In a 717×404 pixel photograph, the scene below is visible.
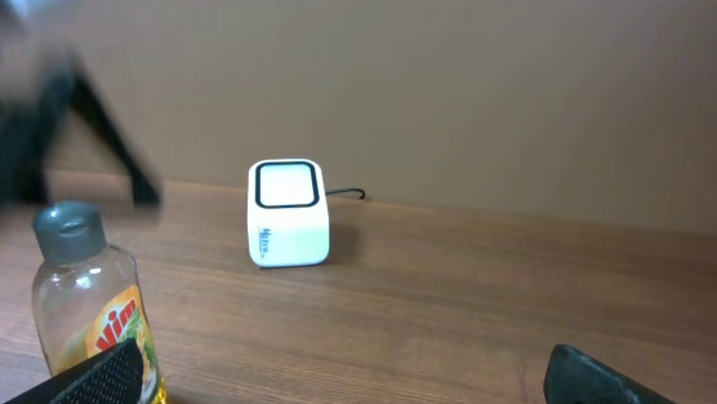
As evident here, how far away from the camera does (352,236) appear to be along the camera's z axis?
54.7 centimetres

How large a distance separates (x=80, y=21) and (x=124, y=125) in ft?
0.531

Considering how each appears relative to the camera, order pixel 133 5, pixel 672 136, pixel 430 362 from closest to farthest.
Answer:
pixel 430 362 < pixel 672 136 < pixel 133 5

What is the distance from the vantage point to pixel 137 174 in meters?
0.196

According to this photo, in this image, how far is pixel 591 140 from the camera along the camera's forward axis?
563mm

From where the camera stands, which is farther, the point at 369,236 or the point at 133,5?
the point at 133,5

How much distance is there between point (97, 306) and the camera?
0.226 m

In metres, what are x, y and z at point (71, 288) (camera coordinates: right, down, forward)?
(-0.156, 0.047, 0.219)

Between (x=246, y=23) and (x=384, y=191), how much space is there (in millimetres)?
310

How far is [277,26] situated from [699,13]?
1.648ft

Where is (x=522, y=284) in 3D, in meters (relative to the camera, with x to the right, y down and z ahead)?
(0.180, 0.091, 0.462)

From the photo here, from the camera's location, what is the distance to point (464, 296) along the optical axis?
438mm

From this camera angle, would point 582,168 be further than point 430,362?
Yes

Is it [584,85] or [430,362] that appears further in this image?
[584,85]

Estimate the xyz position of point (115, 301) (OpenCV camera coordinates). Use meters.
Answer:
(-0.140, 0.057, 0.233)

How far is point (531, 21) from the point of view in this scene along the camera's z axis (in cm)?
51.6

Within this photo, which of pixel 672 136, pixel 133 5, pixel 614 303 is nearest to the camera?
pixel 614 303

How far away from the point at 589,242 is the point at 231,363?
46.9cm

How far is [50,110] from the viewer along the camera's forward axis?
0.148m

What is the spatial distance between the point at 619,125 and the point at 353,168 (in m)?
0.359

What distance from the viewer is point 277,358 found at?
1.141 ft

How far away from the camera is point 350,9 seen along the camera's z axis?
0.546 m

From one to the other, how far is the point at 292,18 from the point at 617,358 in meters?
0.532
